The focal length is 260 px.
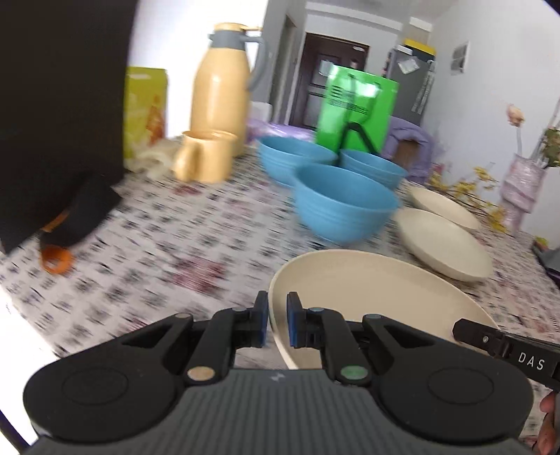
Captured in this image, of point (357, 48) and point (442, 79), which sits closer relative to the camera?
point (442, 79)

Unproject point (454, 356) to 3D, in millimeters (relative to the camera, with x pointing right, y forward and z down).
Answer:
(51, 57, 36)

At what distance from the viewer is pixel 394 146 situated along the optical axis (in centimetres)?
118.8

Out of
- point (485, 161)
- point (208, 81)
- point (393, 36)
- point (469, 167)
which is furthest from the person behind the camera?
point (393, 36)

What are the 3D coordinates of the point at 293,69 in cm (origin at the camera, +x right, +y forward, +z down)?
(25.5, 403.0, -292.8)

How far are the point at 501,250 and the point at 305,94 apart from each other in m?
4.815

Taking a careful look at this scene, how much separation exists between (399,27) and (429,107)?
7.372ft

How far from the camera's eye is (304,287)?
19.2 centimetres

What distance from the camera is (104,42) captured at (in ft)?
0.738

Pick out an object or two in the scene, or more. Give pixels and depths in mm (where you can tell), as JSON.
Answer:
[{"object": "cream plate", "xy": [368, 298], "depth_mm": 209}, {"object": "green bag", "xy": [357, 105], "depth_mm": 587}, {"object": "yellow thermos jug", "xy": [221, 88], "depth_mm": 480}, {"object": "patterned tablecloth", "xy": [158, 245], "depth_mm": 271}, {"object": "black bag", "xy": [60, 105]}, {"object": "pink vase", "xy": [522, 186]}]

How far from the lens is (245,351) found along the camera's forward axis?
185 millimetres

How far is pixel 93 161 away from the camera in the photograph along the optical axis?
1.001 ft

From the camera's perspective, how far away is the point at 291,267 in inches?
7.55

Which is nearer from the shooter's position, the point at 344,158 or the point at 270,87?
the point at 344,158

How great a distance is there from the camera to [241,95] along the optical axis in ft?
1.657

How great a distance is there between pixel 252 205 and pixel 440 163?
2253 millimetres

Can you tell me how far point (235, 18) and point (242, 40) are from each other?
8.600ft

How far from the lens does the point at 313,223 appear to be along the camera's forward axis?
319 mm
